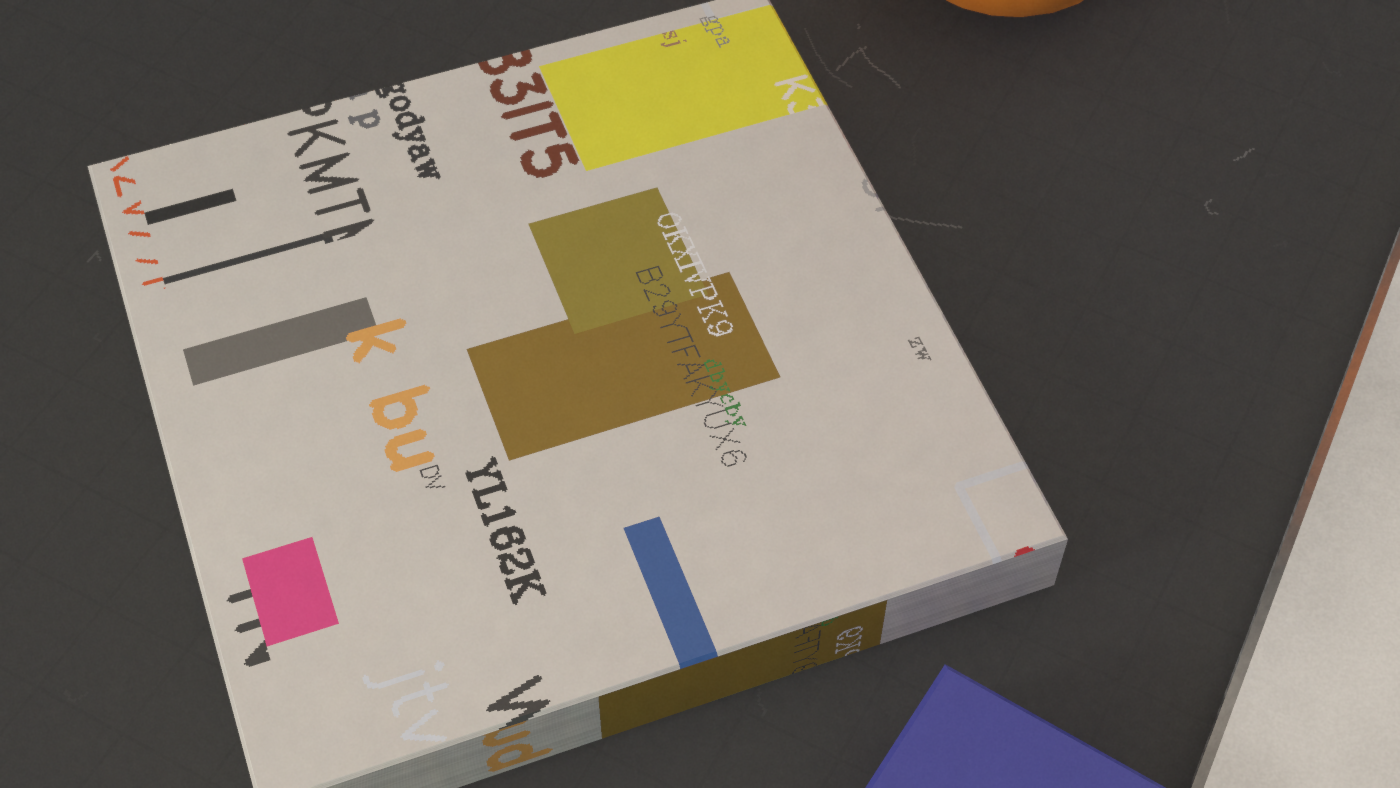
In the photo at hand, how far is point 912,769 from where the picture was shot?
0.367 m

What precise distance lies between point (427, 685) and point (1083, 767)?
0.404 feet

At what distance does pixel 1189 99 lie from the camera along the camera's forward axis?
495mm

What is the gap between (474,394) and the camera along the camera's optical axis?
41.9cm

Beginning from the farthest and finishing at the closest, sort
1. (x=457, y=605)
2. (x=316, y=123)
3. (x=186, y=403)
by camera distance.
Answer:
1. (x=316, y=123)
2. (x=186, y=403)
3. (x=457, y=605)

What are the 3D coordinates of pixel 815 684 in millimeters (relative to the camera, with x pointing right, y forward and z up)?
(23, 404, -58)

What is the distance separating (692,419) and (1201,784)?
12.3cm

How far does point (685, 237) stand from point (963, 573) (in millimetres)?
101

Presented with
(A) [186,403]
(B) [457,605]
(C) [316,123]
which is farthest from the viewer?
(C) [316,123]

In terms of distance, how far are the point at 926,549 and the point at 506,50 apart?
0.182 meters

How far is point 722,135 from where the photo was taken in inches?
18.13

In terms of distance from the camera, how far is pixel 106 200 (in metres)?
0.449

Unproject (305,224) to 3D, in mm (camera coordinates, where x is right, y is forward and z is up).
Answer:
(-87, 445, 37)

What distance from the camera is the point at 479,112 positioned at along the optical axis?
0.464 metres

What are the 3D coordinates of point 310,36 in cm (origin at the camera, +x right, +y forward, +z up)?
(-9.8, 50.6, 9.0)

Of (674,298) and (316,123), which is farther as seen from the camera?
(316,123)

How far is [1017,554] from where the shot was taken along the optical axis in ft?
1.308

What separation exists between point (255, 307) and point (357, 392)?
1.28 inches

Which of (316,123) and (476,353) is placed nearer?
(476,353)

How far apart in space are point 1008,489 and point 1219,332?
3.15 inches

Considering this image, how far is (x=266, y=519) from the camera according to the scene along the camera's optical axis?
1.319ft

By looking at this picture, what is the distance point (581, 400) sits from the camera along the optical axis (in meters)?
0.419

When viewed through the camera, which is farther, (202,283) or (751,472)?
(202,283)
